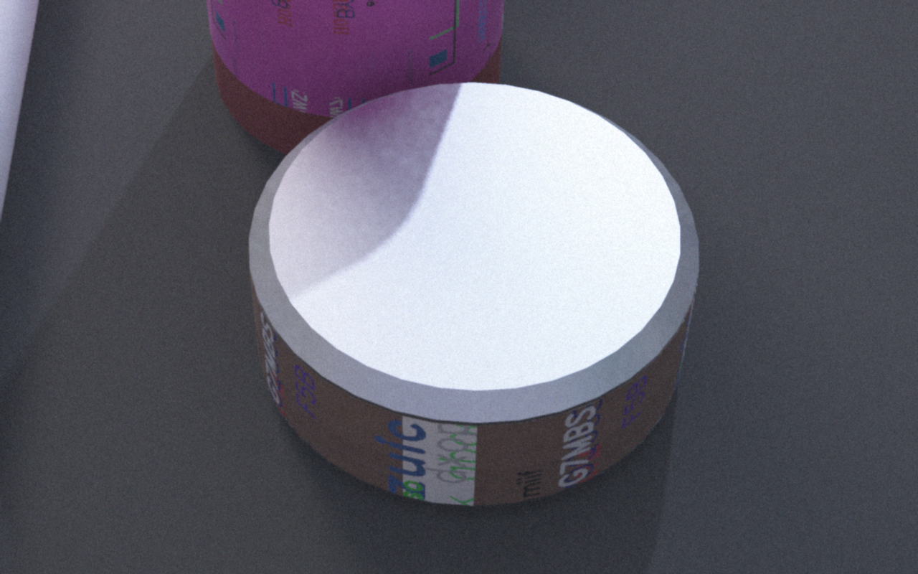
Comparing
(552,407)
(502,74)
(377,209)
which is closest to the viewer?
(552,407)

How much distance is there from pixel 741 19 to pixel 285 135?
115 millimetres

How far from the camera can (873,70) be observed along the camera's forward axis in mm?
424

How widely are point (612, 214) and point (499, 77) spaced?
0.08 m

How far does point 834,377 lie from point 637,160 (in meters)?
0.06

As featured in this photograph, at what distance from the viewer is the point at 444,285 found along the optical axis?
334mm

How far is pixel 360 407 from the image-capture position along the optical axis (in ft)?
1.06

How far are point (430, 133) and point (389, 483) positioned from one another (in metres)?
0.07

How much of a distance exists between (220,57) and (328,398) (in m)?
0.10

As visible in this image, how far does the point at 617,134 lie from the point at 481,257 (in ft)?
0.14

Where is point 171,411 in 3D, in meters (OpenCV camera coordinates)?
(-0.056, 0.024, 0.357)

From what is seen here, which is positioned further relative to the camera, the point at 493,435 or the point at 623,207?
the point at 623,207

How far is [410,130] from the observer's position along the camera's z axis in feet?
1.18

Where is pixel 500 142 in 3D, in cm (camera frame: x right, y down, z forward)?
(0.8, -2.8, 35.7)

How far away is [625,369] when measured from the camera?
32.5 cm

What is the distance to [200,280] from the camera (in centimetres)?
37.9

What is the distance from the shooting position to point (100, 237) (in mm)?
386

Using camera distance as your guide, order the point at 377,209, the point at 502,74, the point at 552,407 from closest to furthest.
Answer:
the point at 552,407 < the point at 377,209 < the point at 502,74

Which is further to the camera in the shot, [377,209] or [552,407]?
[377,209]

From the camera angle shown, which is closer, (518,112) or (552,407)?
(552,407)

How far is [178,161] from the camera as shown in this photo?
40.1 centimetres

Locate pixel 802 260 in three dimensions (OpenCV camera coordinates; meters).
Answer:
(0.072, -0.006, 0.386)

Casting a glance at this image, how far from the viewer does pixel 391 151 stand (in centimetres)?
35.5
